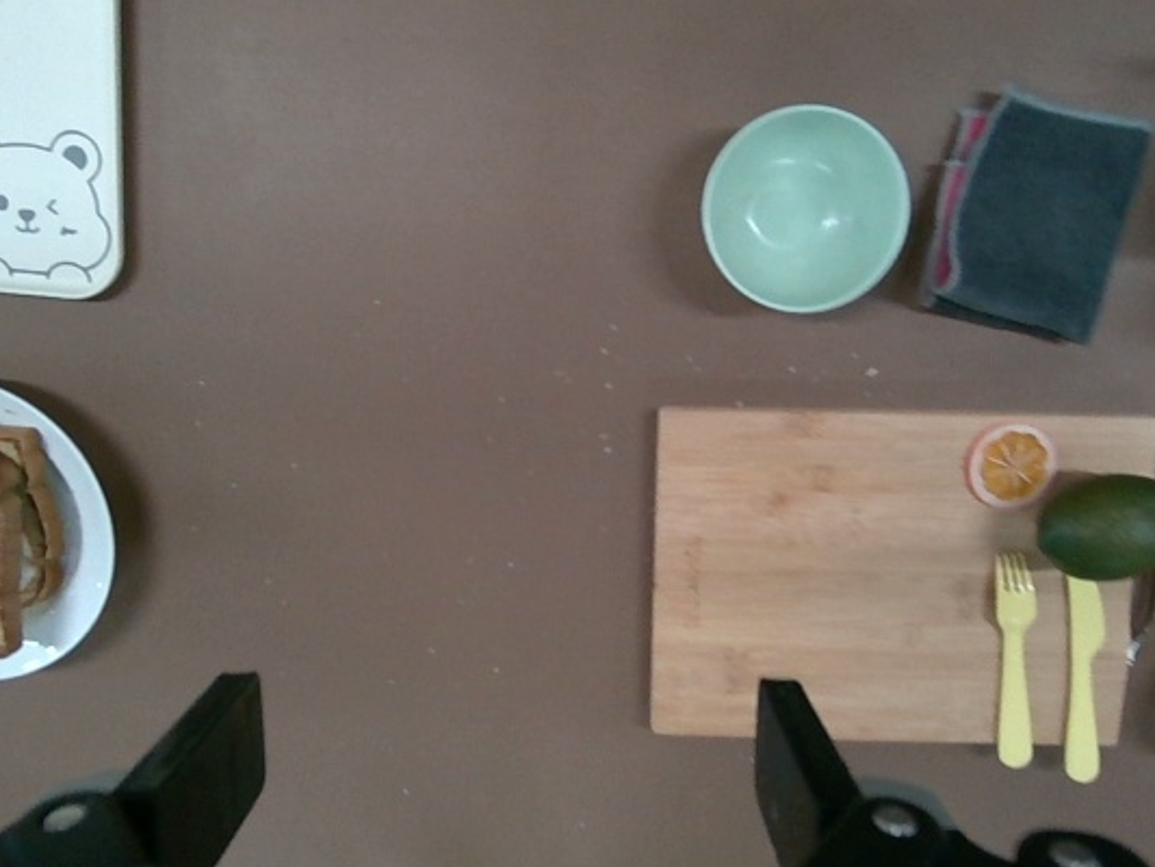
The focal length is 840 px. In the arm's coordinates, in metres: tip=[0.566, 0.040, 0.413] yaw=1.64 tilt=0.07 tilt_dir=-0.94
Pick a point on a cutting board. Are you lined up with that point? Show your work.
Cutting board: pixel (824, 542)
Going straight down, the gripper lands at: (587, 387)
Gap right in the picture ≈ 0.160 m
Gap up in the picture ≈ -0.105 m
Picture right, in the arm's axes = (cos(yaw), sin(yaw)) = (cos(1.64), sin(1.64)) = (-0.069, 0.998)
Picture up, in the arm's axes = (-sin(yaw), cos(yaw)) = (-0.998, -0.069)
Move = gap right · picture right + gap up · picture up = 0.160 · (-0.069, 0.998) + (-0.105) · (-0.998, -0.069) = (0.094, 0.167) m
New position = tip + move = (0.566, 0.040) + (0.094, 0.167) = (0.660, 0.207) m
Length of the move = √(0.094² + 0.167²) = 0.192 m
Lined up (within 0.02 m)? 0.192 ≥ 0.02, so no
